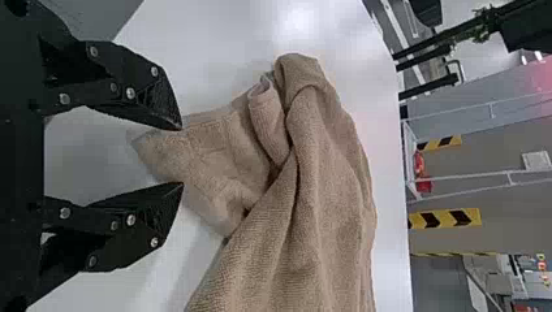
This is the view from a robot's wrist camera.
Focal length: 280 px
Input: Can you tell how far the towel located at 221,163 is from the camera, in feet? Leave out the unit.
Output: 0.8
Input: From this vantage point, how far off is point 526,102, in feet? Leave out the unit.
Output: 6.2
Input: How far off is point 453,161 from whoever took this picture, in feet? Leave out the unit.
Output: 7.0
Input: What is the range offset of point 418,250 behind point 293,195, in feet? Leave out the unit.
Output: 7.4
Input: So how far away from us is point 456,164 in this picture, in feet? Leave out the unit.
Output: 6.9
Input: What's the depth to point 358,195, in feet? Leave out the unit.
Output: 1.0
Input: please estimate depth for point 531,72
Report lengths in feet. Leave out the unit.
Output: 7.0
